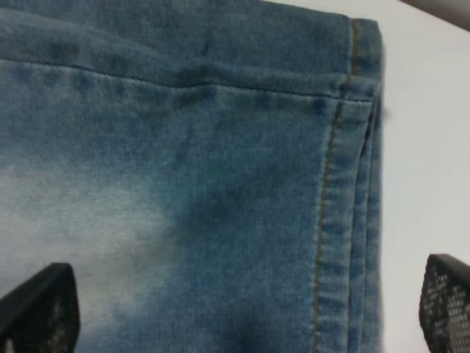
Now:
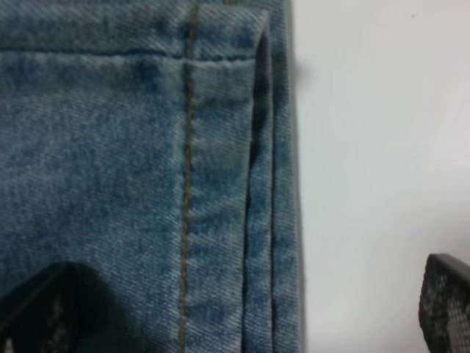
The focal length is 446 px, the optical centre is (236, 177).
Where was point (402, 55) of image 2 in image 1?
[442, 108]
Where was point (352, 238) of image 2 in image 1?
[410, 204]
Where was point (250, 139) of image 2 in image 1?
[363, 141]
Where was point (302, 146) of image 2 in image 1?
[385, 151]
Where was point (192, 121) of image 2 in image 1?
[335, 130]
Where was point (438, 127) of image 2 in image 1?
[461, 148]
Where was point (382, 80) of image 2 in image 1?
[430, 120]
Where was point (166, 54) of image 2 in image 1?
[331, 97]
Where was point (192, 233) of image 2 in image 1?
[329, 187]
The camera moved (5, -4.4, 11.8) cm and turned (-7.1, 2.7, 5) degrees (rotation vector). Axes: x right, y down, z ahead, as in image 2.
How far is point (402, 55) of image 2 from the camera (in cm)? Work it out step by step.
Same point in image 1: (442, 108)
Lens distortion: small
Without the rotation = (442, 108) rotated by (7.1, -2.7, -5) degrees = (413, 35)
Parallax in y = 35 − 55 = -20 px
Pixels from centre = 35 − 177 = -142 px
Depth = (focal length × move down − pixels from centre × move ahead) ÷ parallax = (446 × (-4.4) − (-142) × 11.8) ÷ (-20) = (-1962.4 − (-1675.6)) ÷ (-20) = -286.8 ÷ (-20) = 14.3 cm
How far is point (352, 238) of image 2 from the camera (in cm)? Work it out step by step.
Same point in image 1: (410, 204)
Lens distortion: small
Without the rotation = (410, 204) rotated by (7.1, -2.7, -5) degrees = (386, 135)
Parallax in y = 135 − 238 = -103 px
Pixels from centre = 135 − 177 = -42 px
Depth = (focal length × move down − pixels from centre × move ahead) ÷ parallax = (446 × (-4.4) − (-42) × 11.8) ÷ (-103) = (-1962.4 − (-495.6)) ÷ (-103) = -1466.8 ÷ (-103) = 14.2 cm
